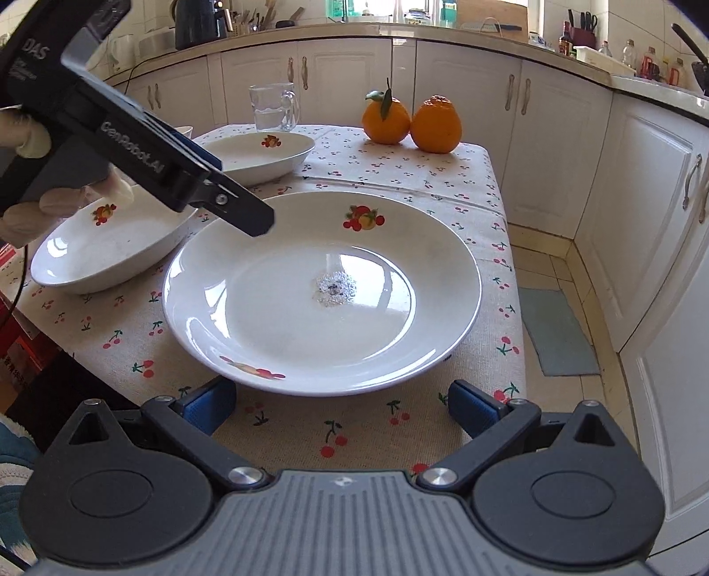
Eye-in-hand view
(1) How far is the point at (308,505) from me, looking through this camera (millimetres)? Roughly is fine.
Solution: about 49 mm
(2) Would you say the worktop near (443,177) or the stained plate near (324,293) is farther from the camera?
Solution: the worktop
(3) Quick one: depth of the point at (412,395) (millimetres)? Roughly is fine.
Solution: about 153 mm
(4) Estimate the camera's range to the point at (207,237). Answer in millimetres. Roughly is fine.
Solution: about 209 mm
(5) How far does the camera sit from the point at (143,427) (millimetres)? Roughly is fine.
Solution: about 77 mm
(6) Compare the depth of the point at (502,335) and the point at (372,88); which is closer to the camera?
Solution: the point at (502,335)
